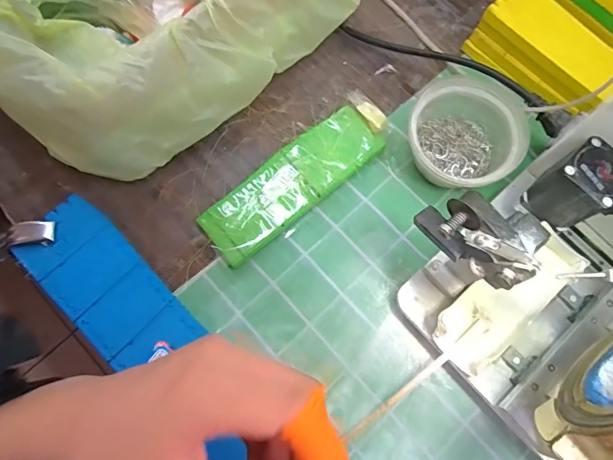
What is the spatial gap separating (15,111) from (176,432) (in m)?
0.28

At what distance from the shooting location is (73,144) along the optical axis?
34.5 cm

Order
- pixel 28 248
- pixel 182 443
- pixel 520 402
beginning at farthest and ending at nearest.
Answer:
pixel 28 248 > pixel 520 402 > pixel 182 443

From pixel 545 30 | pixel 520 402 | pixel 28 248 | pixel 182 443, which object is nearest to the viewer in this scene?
pixel 182 443

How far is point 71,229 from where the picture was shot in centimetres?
35.2

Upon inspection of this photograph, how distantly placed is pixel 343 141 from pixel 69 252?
0.821 feet

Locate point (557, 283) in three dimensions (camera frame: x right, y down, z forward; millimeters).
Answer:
(195, 42, 331)

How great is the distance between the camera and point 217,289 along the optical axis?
36.1cm

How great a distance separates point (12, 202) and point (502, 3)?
487 mm

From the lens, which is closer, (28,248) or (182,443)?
(182,443)

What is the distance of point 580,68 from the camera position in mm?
380

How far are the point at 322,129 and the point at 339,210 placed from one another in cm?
7.7

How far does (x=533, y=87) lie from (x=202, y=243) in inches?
13.60

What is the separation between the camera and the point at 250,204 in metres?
0.37

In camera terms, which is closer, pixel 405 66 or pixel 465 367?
pixel 465 367

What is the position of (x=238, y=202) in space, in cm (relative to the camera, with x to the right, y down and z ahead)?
(-5.9, -2.4, 37.2)

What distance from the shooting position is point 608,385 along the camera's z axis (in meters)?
0.23

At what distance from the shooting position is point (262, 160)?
39.3 centimetres

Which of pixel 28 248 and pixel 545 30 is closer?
pixel 28 248

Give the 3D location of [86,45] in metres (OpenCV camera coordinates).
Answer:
(-0.177, -0.149, 0.346)

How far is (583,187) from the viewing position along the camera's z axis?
0.28 m

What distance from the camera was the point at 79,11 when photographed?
35.6cm

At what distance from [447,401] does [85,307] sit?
0.978ft
